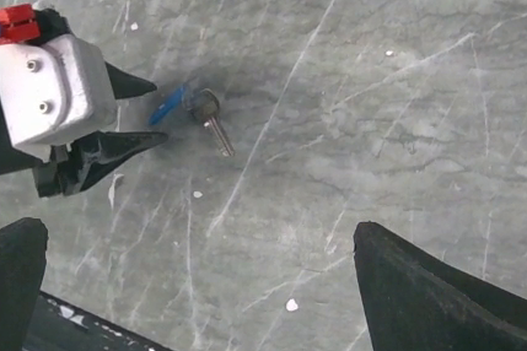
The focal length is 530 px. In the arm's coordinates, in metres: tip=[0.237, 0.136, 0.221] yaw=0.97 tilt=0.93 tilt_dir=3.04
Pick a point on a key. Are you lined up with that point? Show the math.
Key: pixel (202, 102)
Where the gripper would land if lowered straight down: (397, 165)
Gap right in the picture: about -0.141 m
Gap up in the picture: about 0.040 m
Picture right, in the arm's axes = (cos(yaw), sin(yaw)) = (cos(0.97), sin(0.97)) = (0.565, 0.825)
Picture up, in the arm's axes = (-sin(yaw), cos(yaw)) = (-0.825, 0.565)
Move = gap right * picture right + gap up * picture up = -0.141 * (0.565, 0.825) + 0.040 * (-0.825, 0.565) = (-0.113, -0.094) m
Goal = tip + move = (0.237, 0.136) + (-0.113, -0.094) = (0.124, 0.042) m
Distance to move = sqrt((-0.113)^2 + (-0.094)^2) = 0.147 m
Lined up (within 0.02 m)? 0.147 >= 0.02, so no
